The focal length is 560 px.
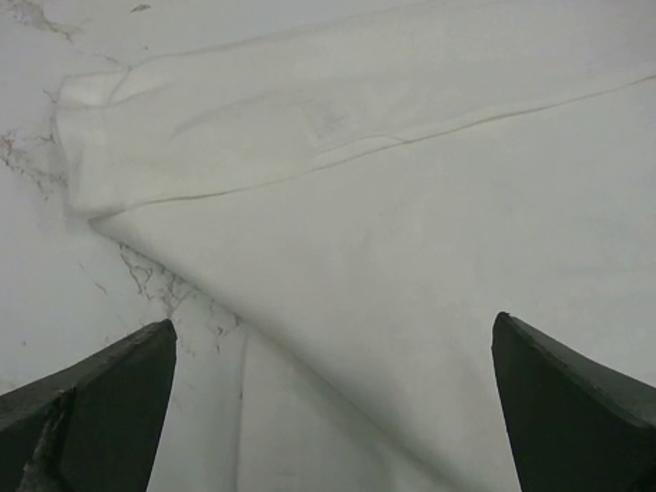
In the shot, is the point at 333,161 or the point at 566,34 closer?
the point at 333,161

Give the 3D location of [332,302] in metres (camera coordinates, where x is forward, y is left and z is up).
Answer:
(0.232, -0.002, -0.024)

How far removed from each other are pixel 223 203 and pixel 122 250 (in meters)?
0.049

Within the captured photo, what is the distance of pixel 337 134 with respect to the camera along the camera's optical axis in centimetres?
28.5

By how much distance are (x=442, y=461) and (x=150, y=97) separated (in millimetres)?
225

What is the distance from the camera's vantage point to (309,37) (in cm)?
32.6

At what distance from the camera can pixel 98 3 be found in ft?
1.112

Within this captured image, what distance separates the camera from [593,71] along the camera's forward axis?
1.039ft

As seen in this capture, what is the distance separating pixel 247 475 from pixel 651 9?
36.7 centimetres

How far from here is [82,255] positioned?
243mm

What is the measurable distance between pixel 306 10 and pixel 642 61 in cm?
20.2

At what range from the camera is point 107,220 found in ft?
0.793

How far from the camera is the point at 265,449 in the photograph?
0.200m

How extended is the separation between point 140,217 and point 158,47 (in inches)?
5.00

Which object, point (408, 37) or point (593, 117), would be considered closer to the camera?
point (593, 117)

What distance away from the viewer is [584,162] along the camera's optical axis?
0.914ft

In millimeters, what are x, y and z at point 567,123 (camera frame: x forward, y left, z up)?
(294, -128, 65)

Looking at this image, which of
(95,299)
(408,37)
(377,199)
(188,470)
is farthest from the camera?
(408,37)

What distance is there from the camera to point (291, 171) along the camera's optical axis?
271 millimetres

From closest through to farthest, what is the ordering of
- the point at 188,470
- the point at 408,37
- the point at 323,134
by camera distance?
the point at 188,470 → the point at 323,134 → the point at 408,37

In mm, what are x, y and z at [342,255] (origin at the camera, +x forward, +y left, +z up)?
(245, -6, -5)

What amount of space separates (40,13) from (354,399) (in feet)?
0.962
